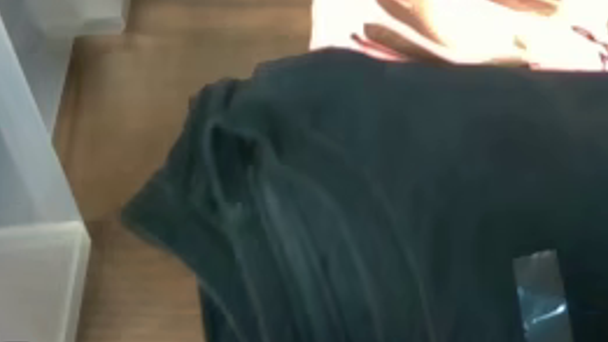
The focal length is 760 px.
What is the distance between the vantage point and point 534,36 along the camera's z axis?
0.833ft

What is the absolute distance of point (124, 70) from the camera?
315mm

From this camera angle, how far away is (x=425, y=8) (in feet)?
0.866

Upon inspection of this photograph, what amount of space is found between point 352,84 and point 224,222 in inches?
2.30

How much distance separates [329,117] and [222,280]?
57 mm

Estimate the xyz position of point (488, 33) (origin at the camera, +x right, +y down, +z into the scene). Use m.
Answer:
(0.065, -0.048, 0.258)

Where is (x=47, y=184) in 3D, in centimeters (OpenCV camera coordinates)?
(-7.7, 0.4, 24.4)

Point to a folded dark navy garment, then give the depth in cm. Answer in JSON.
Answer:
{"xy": [560, 254], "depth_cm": 19.5}

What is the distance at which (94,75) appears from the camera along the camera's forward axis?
1.036 ft

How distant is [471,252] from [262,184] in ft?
0.209

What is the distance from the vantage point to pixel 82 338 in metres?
0.245

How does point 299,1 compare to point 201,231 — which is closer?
point 201,231

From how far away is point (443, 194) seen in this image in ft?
0.678

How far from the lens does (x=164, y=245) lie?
0.239 meters

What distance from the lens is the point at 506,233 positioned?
199 millimetres

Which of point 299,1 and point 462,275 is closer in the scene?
point 462,275

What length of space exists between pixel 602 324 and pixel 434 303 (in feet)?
0.144

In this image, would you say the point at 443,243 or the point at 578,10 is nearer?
the point at 443,243
